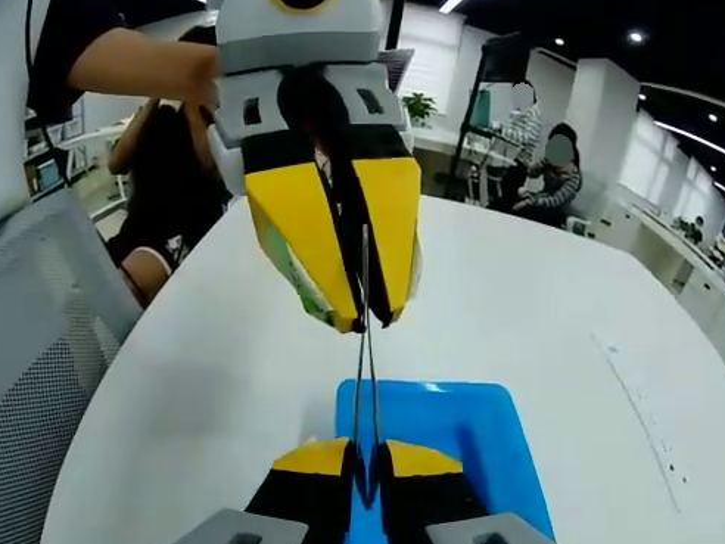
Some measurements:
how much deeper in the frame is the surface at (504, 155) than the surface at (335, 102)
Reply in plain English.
Roughly 1.856 meters farther from the camera.
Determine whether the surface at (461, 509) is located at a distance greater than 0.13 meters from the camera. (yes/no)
no
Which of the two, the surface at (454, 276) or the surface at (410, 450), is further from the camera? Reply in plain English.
I'd go with the surface at (454, 276).
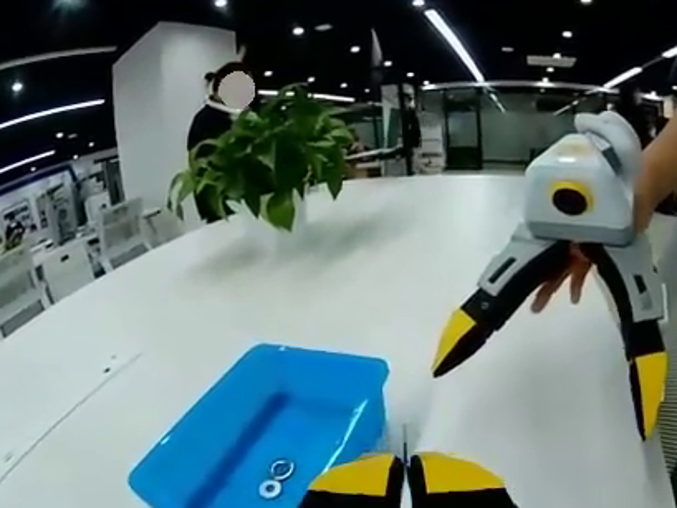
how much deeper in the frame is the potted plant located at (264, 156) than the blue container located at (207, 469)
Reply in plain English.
Roughly 0.368 meters farther from the camera.
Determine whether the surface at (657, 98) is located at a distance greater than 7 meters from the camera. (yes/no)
no
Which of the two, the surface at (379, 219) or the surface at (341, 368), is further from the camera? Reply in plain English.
I'd go with the surface at (379, 219).
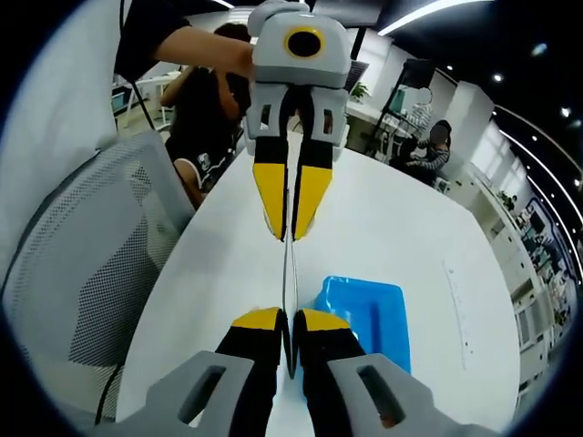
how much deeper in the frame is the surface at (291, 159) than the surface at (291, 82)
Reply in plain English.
Roughly 0.362 meters farther from the camera.
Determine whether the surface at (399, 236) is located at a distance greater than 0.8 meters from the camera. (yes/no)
no
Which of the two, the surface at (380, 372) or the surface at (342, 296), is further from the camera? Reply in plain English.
I'd go with the surface at (342, 296).
